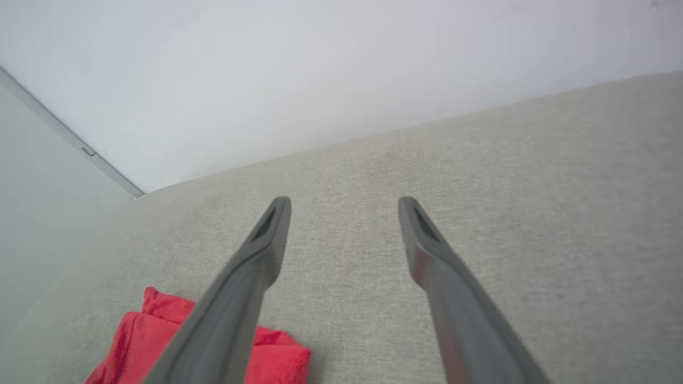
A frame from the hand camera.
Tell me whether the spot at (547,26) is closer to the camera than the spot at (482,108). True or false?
true
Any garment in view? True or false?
true
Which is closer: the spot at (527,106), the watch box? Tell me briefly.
This photo doesn't show any watch box.
